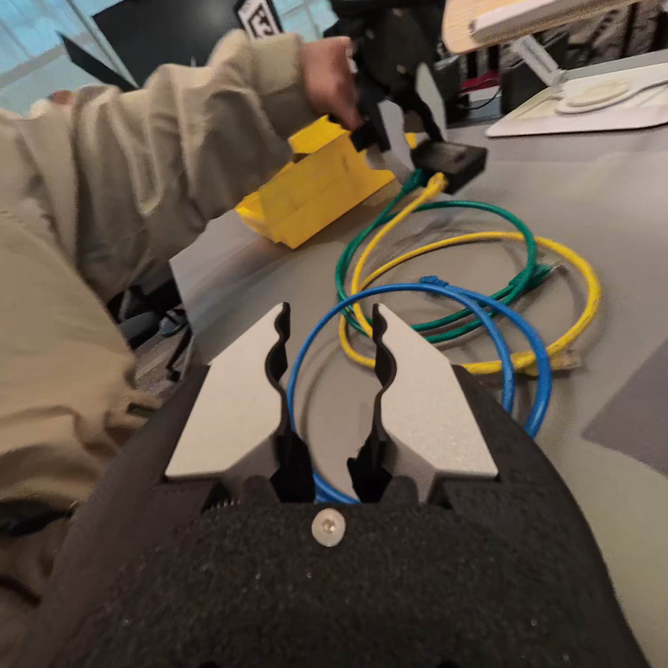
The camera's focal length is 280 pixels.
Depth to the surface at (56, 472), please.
22.0 cm
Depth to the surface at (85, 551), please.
5.0 cm
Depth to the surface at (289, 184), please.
38.4 cm
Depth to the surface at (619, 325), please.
17.8 cm
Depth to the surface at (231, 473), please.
6.3 cm
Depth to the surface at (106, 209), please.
30.8 cm
